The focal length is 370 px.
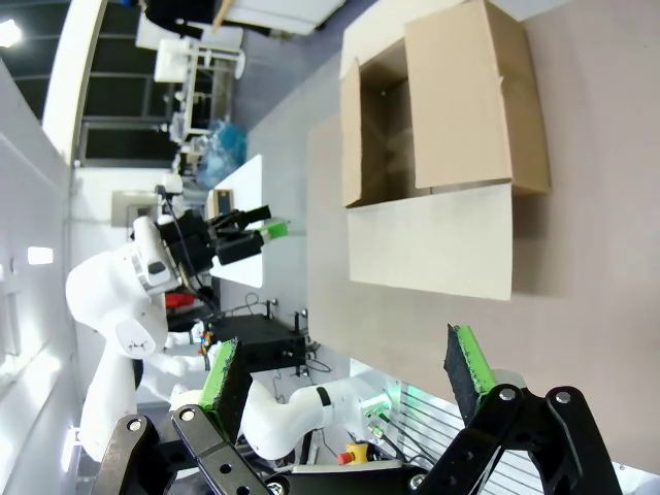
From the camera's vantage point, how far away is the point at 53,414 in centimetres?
309.4

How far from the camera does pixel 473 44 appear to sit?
14.98 inches

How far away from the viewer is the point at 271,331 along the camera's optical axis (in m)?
3.007

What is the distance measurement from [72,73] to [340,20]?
4.965 m

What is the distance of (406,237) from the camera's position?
0.534 m

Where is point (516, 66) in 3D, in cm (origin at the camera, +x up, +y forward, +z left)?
(23.9, 38.9, -23.4)

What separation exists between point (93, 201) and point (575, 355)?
6.187 meters

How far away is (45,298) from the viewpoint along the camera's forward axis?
11.157 ft

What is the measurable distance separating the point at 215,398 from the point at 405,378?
0.643 metres

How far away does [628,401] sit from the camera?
316mm

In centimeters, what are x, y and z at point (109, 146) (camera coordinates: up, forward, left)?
(176.8, 514.5, 356.1)

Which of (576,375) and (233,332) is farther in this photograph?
(233,332)

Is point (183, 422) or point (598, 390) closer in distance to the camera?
point (183, 422)

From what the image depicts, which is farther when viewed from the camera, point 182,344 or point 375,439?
point 182,344

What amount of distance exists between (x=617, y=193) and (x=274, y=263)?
3.332m

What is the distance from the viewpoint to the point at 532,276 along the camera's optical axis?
17.81 inches

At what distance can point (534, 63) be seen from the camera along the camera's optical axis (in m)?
0.417

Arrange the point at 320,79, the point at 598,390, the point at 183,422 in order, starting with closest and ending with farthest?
1. the point at 183,422
2. the point at 598,390
3. the point at 320,79

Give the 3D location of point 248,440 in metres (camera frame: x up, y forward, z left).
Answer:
(-0.415, 0.759, 0.185)

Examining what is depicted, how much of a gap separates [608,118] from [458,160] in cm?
20.4

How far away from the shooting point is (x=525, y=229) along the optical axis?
0.461 meters

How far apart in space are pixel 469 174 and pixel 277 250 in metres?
3.150

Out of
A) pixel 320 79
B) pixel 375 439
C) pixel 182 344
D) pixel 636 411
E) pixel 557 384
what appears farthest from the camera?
pixel 182 344
